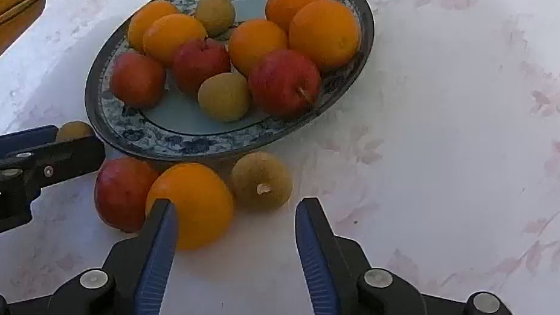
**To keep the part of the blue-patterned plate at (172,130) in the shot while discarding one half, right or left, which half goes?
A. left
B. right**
B.

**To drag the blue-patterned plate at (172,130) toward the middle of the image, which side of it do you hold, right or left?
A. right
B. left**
A.

